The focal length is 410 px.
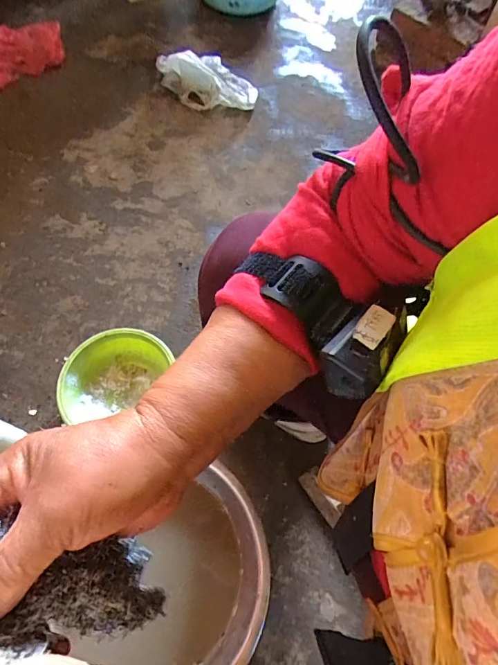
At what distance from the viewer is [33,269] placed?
84.6cm

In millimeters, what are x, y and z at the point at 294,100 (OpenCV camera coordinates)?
(126, -633, 1118)

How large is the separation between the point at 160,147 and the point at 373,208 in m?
0.90

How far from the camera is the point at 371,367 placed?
0.22 meters

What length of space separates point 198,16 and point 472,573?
1.50 m

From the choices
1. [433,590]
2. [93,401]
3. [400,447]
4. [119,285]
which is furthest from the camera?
[119,285]

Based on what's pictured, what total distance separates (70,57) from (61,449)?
4.214 feet

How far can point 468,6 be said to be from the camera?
1.10 meters

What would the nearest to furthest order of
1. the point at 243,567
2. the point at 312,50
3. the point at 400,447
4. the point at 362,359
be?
1. the point at 400,447
2. the point at 362,359
3. the point at 243,567
4. the point at 312,50

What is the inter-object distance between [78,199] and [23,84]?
1.453 feet

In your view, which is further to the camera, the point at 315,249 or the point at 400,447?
the point at 315,249

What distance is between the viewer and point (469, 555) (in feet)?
0.42

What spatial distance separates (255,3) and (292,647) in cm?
148.1

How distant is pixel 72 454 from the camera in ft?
0.65

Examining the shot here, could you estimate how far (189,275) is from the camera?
85.3cm

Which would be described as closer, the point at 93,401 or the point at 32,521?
the point at 32,521

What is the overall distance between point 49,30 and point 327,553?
152.0 centimetres

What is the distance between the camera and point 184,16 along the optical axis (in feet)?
4.05

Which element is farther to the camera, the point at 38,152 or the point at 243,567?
the point at 38,152

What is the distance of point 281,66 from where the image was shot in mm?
1164

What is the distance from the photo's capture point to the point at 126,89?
1073 mm

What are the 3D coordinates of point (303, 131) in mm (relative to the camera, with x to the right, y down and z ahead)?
(145, -528, 1074)

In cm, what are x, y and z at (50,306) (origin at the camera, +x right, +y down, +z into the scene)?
(-39.3, -5.1, 80.7)
